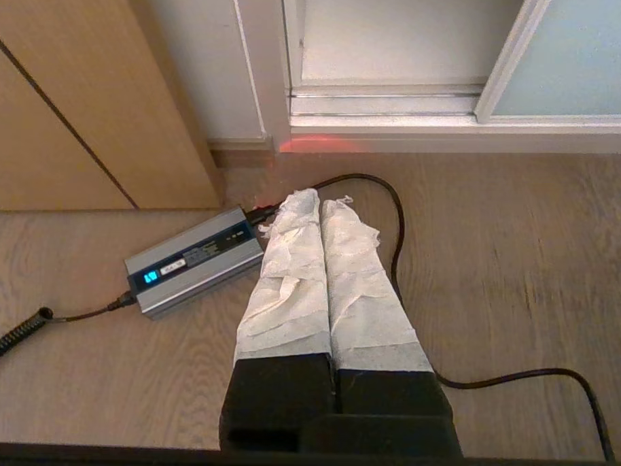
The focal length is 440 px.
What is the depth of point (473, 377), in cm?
67.9
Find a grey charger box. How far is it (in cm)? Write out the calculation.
Pixel: (213, 250)
Edge pixels: (132, 293), (255, 233)
Apparent size = √((255 − 132)² + (293 − 233)²) = 137 px
Physical size ≈ 22.8 cm
Depth = focal length × physical size ÷ apparent size = 440 × 22.8 ÷ 137 = 73.2 cm
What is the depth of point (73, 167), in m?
0.70
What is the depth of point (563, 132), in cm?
77.8
